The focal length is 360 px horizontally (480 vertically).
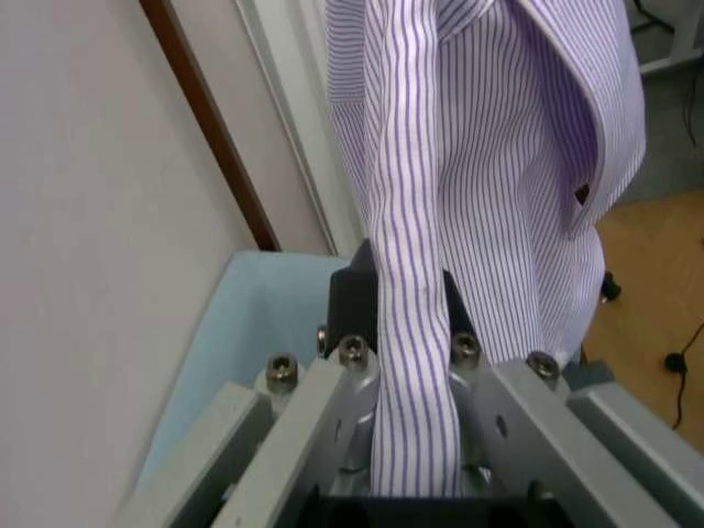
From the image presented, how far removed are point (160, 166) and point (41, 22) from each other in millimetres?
211

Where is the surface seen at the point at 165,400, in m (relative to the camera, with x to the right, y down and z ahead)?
(-0.309, 0.170, 0.596)

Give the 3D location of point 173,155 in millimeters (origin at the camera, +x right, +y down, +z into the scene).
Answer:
(-331, -156, 666)

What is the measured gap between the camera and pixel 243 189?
74.8 cm

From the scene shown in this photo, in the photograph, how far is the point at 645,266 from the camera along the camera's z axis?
1.187 meters

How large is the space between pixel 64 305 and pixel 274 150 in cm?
67.6

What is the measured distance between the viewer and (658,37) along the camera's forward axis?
176.8cm

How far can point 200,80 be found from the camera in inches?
26.29

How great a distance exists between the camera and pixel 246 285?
73.1 cm

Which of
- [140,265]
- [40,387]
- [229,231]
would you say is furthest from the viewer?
[229,231]

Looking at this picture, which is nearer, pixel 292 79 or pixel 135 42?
pixel 135 42

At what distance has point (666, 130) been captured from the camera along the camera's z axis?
57.60 inches

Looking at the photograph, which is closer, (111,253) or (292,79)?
(111,253)

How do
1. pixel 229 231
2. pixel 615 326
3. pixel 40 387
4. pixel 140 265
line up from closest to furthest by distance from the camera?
pixel 40 387
pixel 140 265
pixel 229 231
pixel 615 326

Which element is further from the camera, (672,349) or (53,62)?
(672,349)

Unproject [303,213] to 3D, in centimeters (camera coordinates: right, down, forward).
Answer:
(-15.2, -13.0, 117.3)

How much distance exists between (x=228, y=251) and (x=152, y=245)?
7.79 inches

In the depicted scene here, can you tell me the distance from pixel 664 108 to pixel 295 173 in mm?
1614

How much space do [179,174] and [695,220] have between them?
5.285ft

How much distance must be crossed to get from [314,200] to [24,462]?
37.15 inches

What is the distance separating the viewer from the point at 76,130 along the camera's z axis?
0.495 meters

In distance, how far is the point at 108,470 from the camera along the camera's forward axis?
0.490m

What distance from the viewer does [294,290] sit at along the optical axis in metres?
0.749
